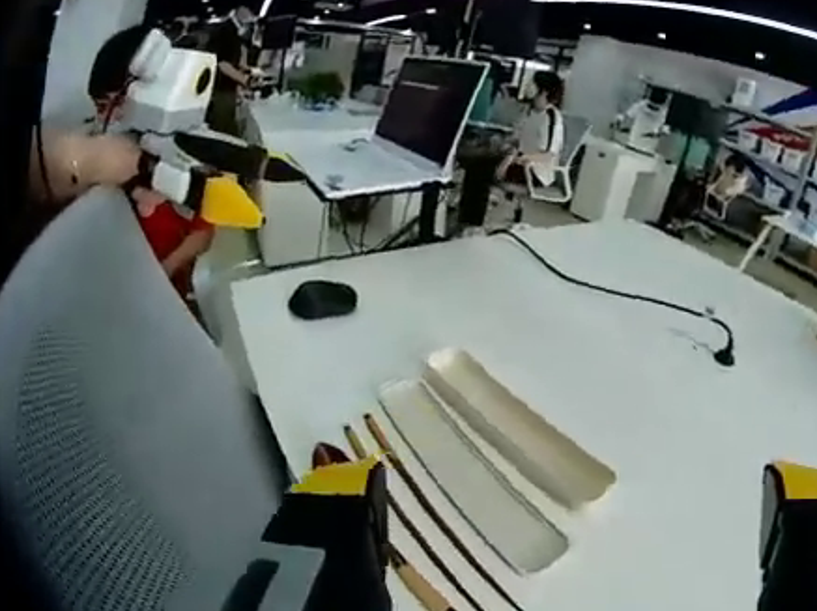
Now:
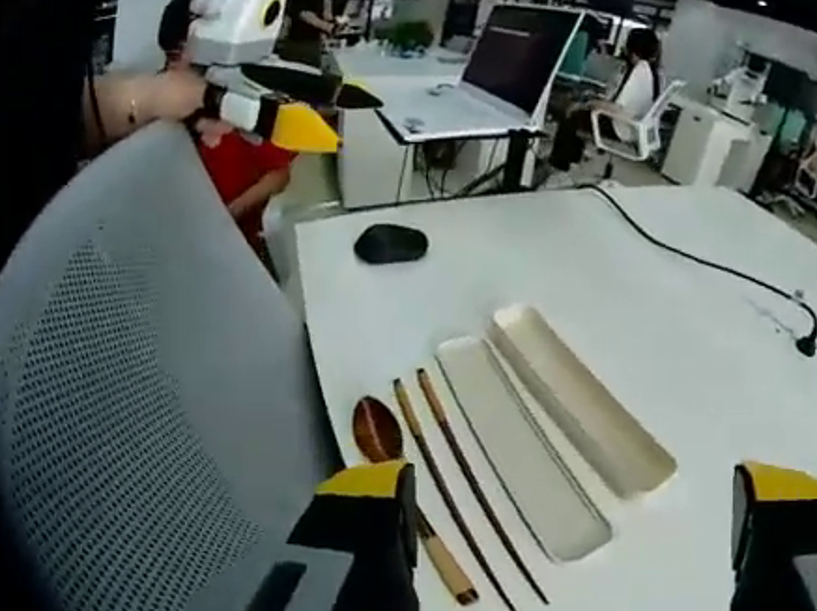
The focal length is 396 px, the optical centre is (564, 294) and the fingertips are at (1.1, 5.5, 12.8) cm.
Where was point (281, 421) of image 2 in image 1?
[234, 473]
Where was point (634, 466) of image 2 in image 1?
[577, 481]
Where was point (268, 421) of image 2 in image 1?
[222, 474]
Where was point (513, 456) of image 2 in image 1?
[464, 485]
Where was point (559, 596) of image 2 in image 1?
[533, 606]
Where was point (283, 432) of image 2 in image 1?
[237, 484]
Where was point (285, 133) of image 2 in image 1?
[212, 208]
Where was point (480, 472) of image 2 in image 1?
[437, 503]
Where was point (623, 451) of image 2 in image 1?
[564, 469]
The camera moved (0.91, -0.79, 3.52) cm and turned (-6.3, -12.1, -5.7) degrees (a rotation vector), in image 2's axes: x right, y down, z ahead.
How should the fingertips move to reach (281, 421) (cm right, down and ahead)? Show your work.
Match in image 1: (234, 473)
Lens distortion: too large to triangulate
Depth ≈ 23.5 cm
Right of the camera ≈ -21.7 cm
Down from the camera ≈ 9.8 cm
Offset = (right, down, depth) − fingertips = (-21.7, 9.8, 23.5) − (1.1, 5.5, 12.8) = (-22.8, 4.3, 10.7) cm
Would closing now pinch that exact spot? no
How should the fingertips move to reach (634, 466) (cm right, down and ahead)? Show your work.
Match in image 1: (577, 481)
Lens distortion: too large to triangulate
Depth ≈ 32.3 cm
Right of the camera ≈ 6.2 cm
Down from the camera ≈ 15.2 cm
Offset = (right, down, depth) − fingertips = (6.2, 15.2, 32.3) − (1.1, 5.5, 12.8) = (5.1, 9.7, 19.5) cm
Would closing now pinch that exact spot? no
